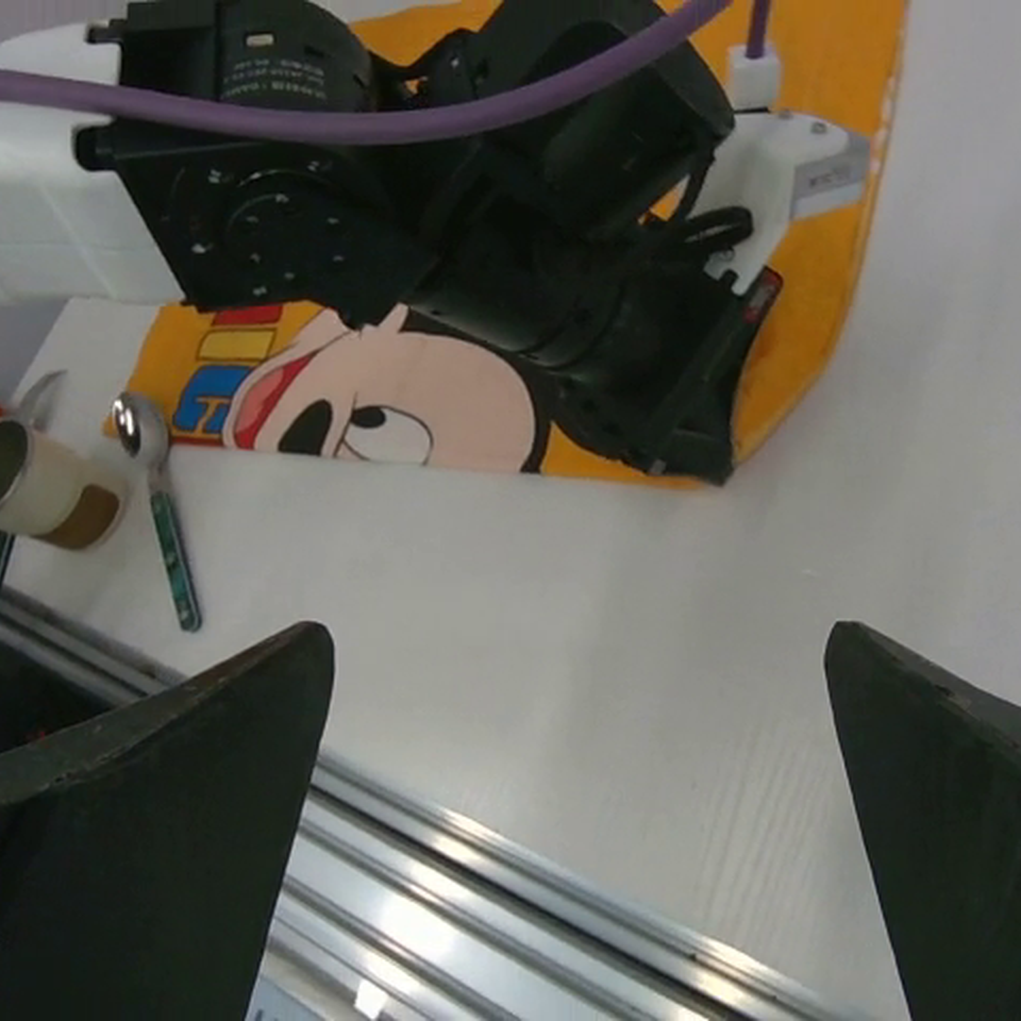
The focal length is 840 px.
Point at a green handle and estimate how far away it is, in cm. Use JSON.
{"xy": [160, 500], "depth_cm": 59.3}
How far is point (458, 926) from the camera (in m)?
0.412
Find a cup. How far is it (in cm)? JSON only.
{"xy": [18, 483], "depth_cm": 54.4}
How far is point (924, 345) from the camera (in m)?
0.425
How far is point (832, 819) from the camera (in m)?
0.366
